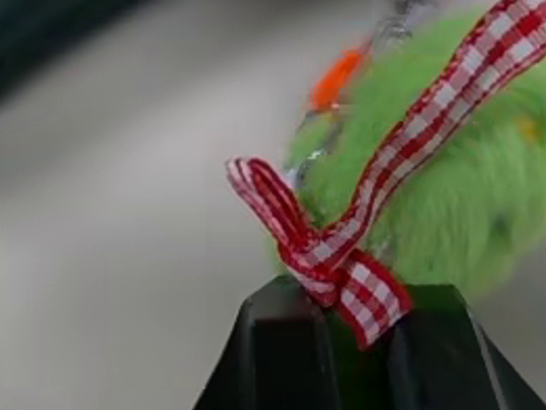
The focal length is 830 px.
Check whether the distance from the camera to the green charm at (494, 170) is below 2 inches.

no

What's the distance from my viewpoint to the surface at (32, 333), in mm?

approximately 133 millimetres

